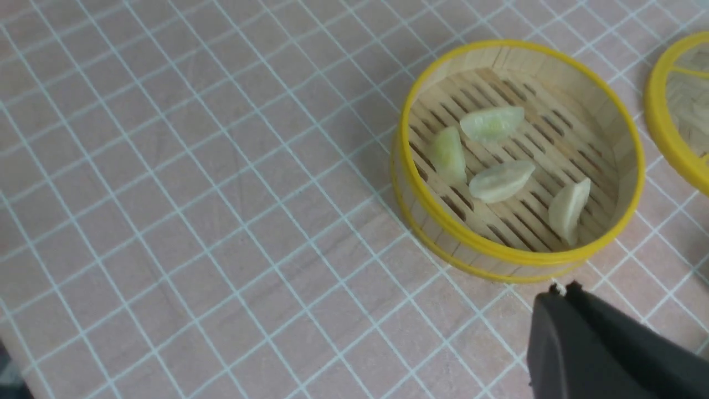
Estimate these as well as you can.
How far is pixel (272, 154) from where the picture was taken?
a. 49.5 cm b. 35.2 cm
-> a
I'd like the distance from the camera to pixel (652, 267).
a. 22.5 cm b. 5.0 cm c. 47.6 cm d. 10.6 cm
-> c
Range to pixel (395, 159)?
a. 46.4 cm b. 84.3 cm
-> a
